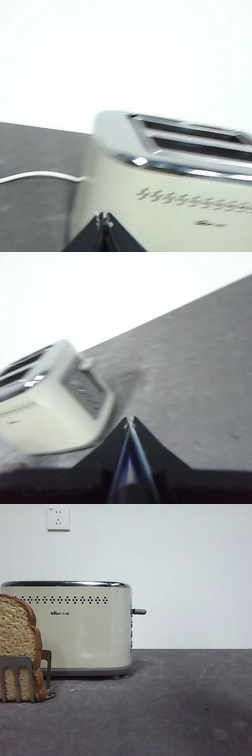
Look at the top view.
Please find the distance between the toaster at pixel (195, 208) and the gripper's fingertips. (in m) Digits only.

0.227

